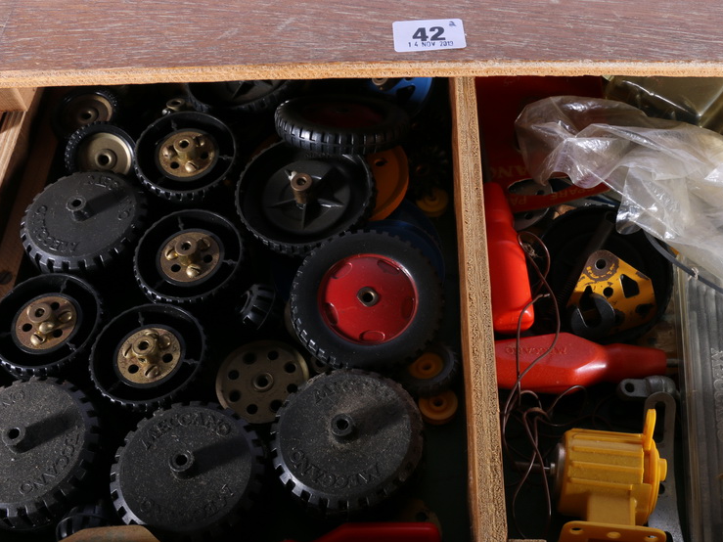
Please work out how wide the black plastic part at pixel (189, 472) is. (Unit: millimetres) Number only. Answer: 64
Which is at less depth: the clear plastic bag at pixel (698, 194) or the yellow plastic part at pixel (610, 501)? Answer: yellow plastic part
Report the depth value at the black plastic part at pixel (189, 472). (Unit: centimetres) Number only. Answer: 43.4
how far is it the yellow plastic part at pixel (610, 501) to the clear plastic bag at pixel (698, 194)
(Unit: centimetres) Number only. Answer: 17.5
